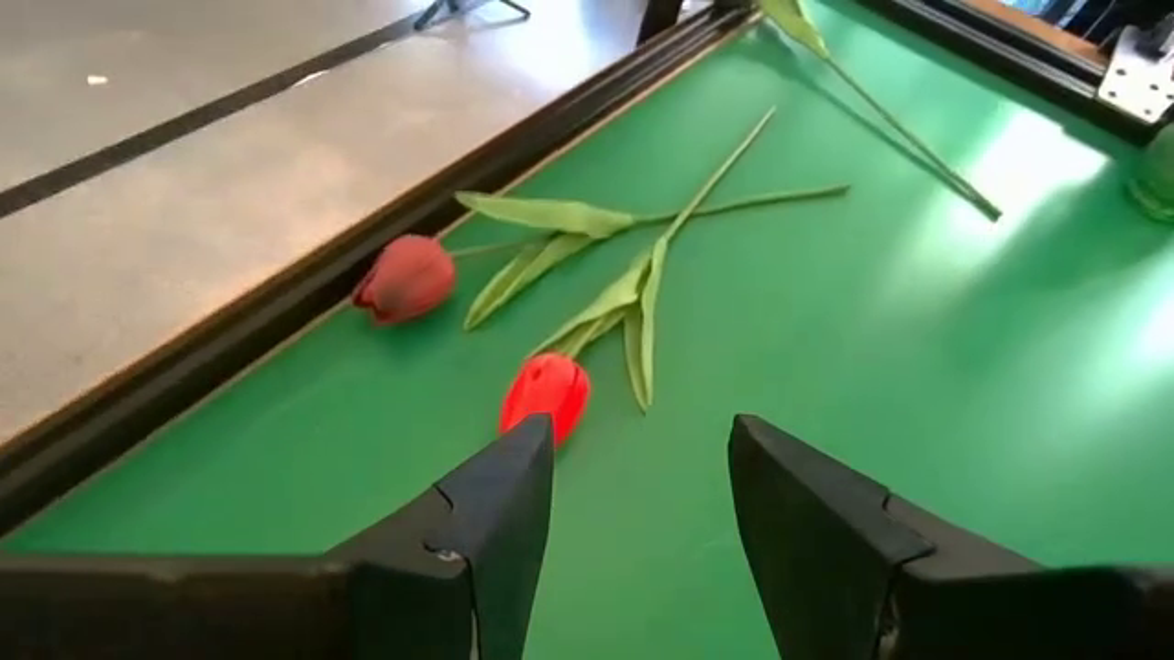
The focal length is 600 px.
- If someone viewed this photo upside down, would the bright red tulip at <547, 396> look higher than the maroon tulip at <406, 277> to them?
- Yes
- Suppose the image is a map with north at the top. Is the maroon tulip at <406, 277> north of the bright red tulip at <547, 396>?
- Yes
